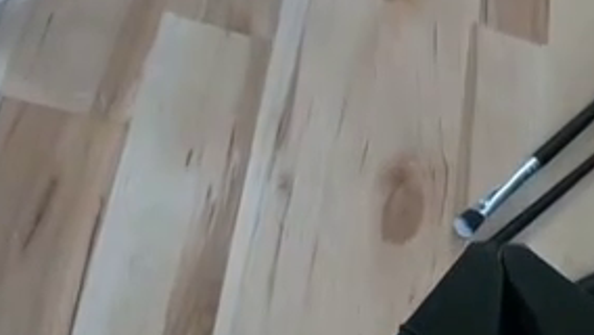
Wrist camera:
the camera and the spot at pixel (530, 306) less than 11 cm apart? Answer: Yes.
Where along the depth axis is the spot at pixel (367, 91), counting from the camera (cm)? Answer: Approx. 29.3 cm.
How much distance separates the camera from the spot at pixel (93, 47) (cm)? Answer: Approx. 27.2 cm.
